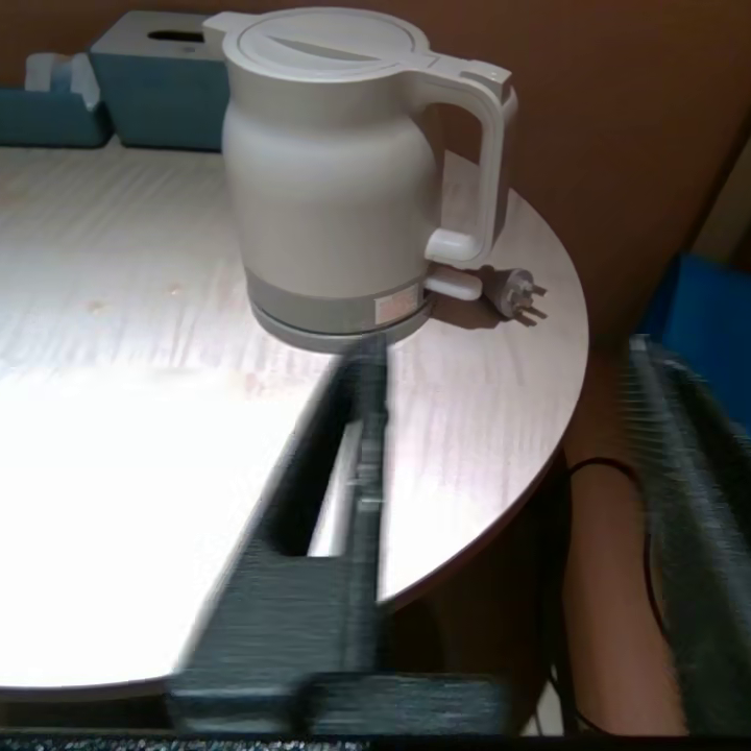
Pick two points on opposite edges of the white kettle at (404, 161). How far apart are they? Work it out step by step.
Physical size ≈ 16.8 cm
Opposite edges: (229, 188), (505, 146)
Apparent size = √((505 - 229)² + (188 - 146)²) = 279 px
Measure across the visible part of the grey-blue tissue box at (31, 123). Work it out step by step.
Physical size ≈ 5.2 cm
Opposite edges: (31, 146), (33, 92)
Apparent size = √((33 - 31)² + (146 - 92)²) = 54 px
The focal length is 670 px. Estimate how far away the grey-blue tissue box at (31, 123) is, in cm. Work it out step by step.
Depth = focal length · physical size / apparent size = 670 · 5.2 / 54 = 64.5 cm
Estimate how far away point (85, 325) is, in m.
0.482
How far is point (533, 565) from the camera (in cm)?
76.5
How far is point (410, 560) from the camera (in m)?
0.363
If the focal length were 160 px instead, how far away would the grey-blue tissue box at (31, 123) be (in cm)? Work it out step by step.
Depth = focal length · physical size / apparent size = 160 · 5.2 / 54 = 15.4 cm
